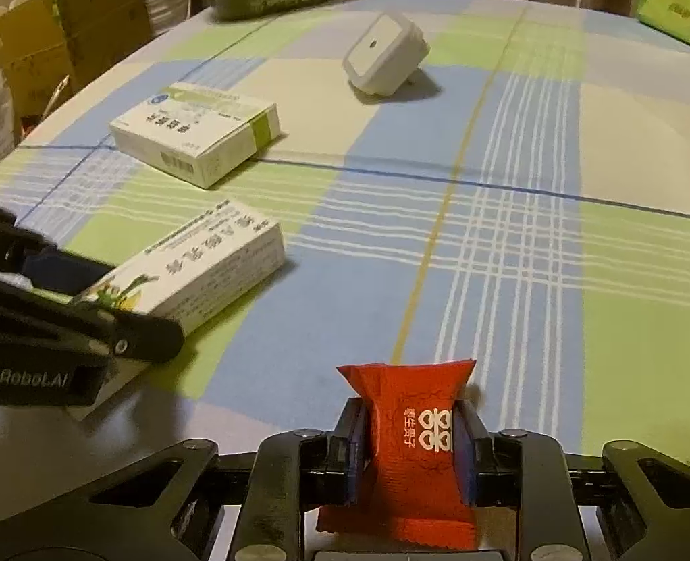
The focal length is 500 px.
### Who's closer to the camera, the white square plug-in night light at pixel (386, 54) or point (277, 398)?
Point (277, 398).

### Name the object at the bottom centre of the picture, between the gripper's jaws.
It is a small red packet with a white logo and white writing on it.

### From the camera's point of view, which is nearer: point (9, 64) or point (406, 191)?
Point (406, 191).

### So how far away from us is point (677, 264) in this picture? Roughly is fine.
22 cm.

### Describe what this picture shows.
A black gripper holds a small red packet over a blue, green and cream checked cloth, with another black gripper at a white box on the left and a second white box and a small white device farther back.

